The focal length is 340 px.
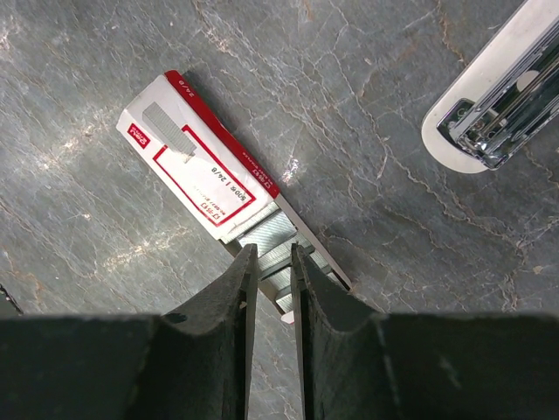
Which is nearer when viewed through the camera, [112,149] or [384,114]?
[384,114]

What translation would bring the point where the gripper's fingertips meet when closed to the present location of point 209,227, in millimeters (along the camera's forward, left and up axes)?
(13, 30, 10)

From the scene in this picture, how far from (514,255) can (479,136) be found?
6.7cm

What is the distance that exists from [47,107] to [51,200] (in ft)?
0.190

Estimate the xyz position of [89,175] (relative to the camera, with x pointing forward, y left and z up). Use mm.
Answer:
(188, 105, 19)

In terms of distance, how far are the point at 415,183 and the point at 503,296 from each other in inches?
2.53

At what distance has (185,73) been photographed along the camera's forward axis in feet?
0.486

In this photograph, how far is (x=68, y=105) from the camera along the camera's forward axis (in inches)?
6.82

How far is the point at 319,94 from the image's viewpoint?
0.136 meters

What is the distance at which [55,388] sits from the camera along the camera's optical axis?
0.030 m

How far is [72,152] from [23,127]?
34mm

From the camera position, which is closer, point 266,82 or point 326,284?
point 326,284

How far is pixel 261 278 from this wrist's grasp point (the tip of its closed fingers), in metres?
0.029

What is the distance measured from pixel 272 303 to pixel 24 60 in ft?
0.577

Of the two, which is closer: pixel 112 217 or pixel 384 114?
pixel 384 114

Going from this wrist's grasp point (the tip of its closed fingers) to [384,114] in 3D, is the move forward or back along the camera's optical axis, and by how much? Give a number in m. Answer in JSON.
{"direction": "back", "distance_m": 0.018}

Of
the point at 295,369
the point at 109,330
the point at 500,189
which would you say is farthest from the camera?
the point at 295,369

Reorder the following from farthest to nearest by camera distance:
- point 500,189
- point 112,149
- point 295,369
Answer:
point 295,369
point 112,149
point 500,189

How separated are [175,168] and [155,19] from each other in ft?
0.206

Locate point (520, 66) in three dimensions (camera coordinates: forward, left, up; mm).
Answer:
(97, -69, 41)

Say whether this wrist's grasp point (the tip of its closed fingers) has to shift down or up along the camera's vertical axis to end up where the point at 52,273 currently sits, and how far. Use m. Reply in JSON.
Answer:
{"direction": "down", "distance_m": 0.025}

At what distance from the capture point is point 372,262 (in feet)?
0.519

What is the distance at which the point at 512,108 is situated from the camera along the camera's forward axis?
98mm

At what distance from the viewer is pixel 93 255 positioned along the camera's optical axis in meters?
0.213

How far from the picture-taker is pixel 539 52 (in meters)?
0.093

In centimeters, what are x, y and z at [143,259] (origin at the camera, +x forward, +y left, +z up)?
(20.2, 8.0, -2.9)

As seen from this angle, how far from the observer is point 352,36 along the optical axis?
124 millimetres
